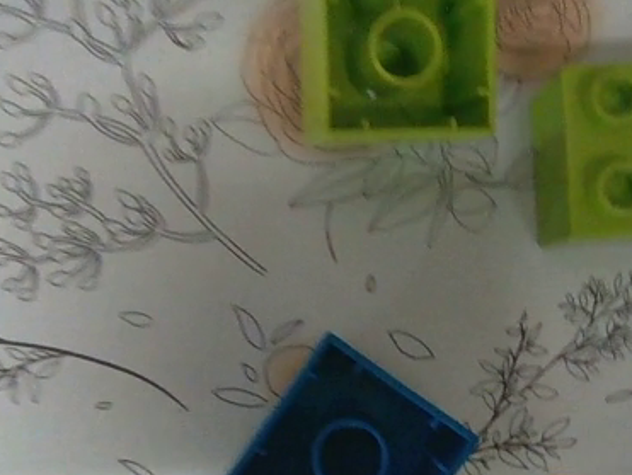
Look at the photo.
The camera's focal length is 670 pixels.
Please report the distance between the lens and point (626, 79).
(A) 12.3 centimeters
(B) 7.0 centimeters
A
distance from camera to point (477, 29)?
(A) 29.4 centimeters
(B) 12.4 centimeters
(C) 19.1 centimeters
B
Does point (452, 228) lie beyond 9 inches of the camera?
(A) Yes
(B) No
B
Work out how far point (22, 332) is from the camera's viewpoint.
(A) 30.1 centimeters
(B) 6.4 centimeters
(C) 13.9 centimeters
C
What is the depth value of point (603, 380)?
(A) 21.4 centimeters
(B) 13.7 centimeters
B
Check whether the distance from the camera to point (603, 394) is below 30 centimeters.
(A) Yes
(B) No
A
